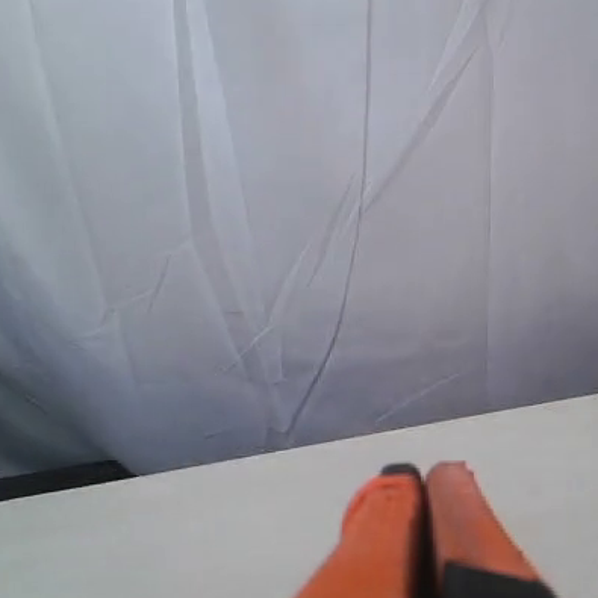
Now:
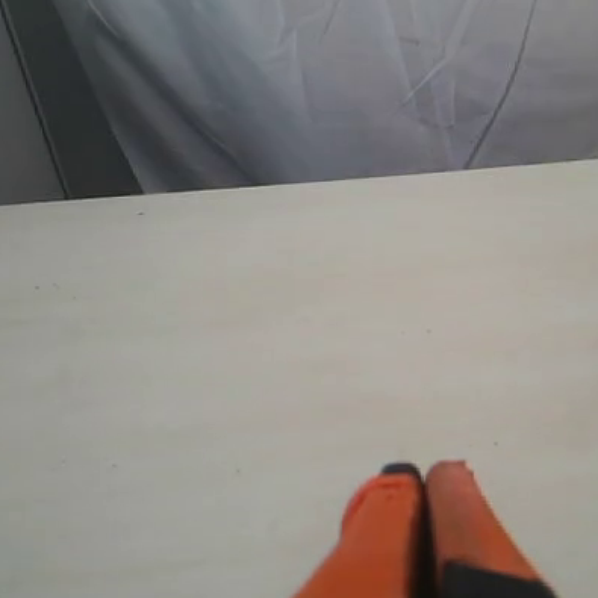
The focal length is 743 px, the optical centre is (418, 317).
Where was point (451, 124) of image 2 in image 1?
[280, 380]
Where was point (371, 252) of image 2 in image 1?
[196, 579]
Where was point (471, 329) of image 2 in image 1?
out of view
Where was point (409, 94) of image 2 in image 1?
[236, 357]
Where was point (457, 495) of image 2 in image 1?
on the gripper
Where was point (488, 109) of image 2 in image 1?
[314, 365]
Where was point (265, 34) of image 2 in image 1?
[86, 314]
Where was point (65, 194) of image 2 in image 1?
out of view
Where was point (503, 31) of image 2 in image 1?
[322, 301]
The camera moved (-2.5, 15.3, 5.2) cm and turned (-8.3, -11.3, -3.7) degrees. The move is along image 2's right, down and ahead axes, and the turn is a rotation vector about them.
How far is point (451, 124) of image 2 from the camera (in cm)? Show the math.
In image 1: (280, 380)
Lens distortion: small
Without the rotation = (280, 380) rotated by (8.3, 11.3, 3.7) degrees = (428, 268)
Parallax in y = 268 - 124 = 144 px
Pixels from centre = 268 - 317 = -49 px
Depth = (focal length * move down - pixels from centre * move ahead) / parallax = (743 * 15.3 - (-49) * 5.2) / 144 = (11367.9 - (-254.8)) / 144 = 11622.7 / 144 = 80.7 cm
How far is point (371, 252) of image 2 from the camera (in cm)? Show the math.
In image 1: (196, 579)
Lens distortion: small
Without the rotation = (196, 579) rotated by (8.3, 11.3, 3.7) degrees = (342, 446)
Parallax in y = 446 - 252 = 194 px
Pixels from centre = 446 - 317 = 129 px
Depth = (focal length * move down - pixels from centre * move ahead) / parallax = (743 * 15.3 - 129 * 5.2) / 194 = (11367.9 - 670.8) / 194 = 10697.1 / 194 = 55.1 cm
